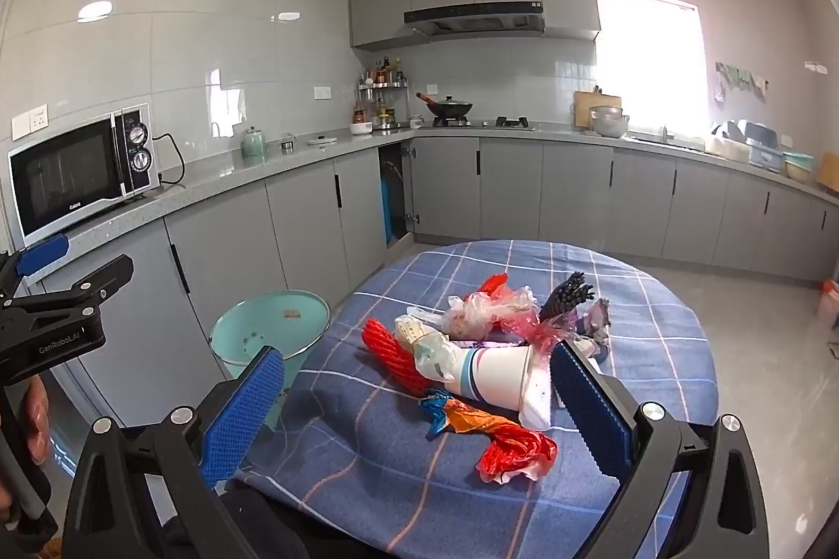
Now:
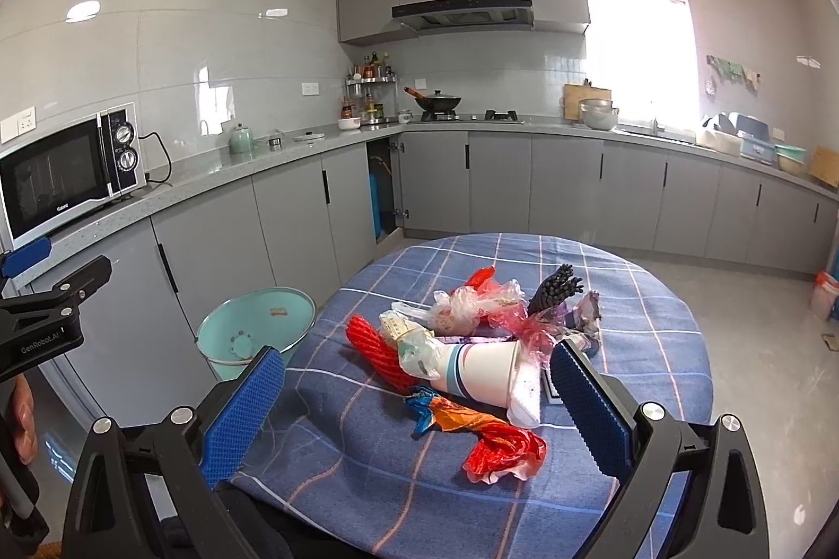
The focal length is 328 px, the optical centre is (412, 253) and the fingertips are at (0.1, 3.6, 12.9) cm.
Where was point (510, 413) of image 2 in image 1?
[522, 416]
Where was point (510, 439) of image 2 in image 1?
[522, 440]
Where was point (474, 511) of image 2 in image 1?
[486, 510]
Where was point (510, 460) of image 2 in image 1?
[522, 461]
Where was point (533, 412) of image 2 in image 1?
[544, 415]
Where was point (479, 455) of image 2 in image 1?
[492, 456]
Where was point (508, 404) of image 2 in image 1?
[520, 408]
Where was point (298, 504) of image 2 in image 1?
[313, 503]
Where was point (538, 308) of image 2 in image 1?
[550, 314]
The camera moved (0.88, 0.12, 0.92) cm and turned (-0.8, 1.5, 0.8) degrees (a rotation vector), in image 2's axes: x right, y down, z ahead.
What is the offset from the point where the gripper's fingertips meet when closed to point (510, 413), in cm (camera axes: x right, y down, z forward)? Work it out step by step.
Same point in image 1: (522, 416)
Lens distortion: too large to triangulate
Depth ≈ 28.2 cm
Right of the camera ≈ 9.5 cm
Down from the camera ≈ 15.6 cm
Offset = (right, down, depth) - fingertips = (9.5, 15.6, 28.2) - (0.1, 3.6, 12.9) = (9.4, 12.0, 15.3) cm
Is that point where the fingertips would close? no
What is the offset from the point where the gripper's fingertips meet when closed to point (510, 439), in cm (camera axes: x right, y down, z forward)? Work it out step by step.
Same point in image 1: (522, 440)
Lens distortion: too large to triangulate
Depth ≈ 24.3 cm
Right of the camera ≈ 8.5 cm
Down from the camera ≈ 16.1 cm
Offset = (right, down, depth) - fingertips = (8.5, 16.1, 24.3) - (0.1, 3.6, 12.9) = (8.4, 12.5, 11.4) cm
Is that point where the fingertips would close? no
